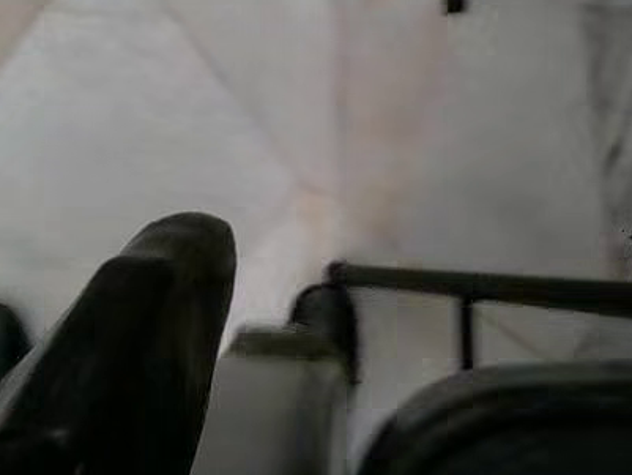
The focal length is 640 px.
Give the depth of pixel (41, 215) relative to the camera. (in cm) Number only.
Answer: 65.1
What's the as-the-crow-flies distance from pixel (0, 196) to pixel (538, 254)? (in cm) Number only.
Answer: 54.7
What distance separates pixel (456, 193) from pixel (350, 336)? (in cm) Number only.
Answer: 17.6
Estimate the camera's range to pixel (462, 40). (in cm) Number only.
Answer: 61.5
Can you tell how far pixel (0, 196) is from the camera? (in cm) Number only.
Answer: 65.2
